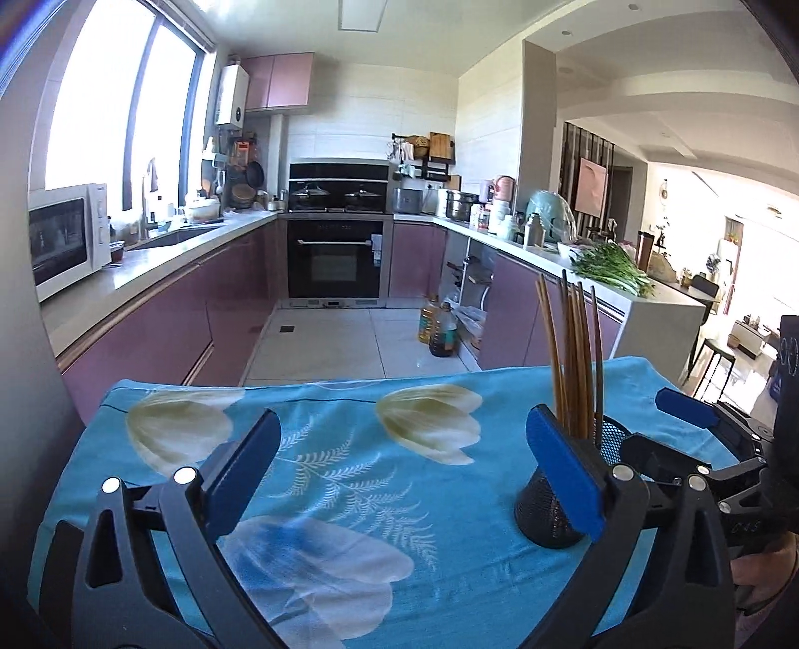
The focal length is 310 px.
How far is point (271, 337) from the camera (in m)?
1.949
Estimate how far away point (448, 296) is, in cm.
213.9
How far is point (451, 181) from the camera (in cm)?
264.8
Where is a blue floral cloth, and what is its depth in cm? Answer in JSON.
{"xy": [378, 532], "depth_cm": 20.9}
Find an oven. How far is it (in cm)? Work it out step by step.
Position in the image: (337, 266)
Edge pixels: (338, 218), (338, 306)
Size in pixels = 306 - 218 = 88 px
Physical size ≈ 71.0 cm
Distance = focal length · physical size / size in pixels = 310 · 71.0 / 88 = 250.1 cm
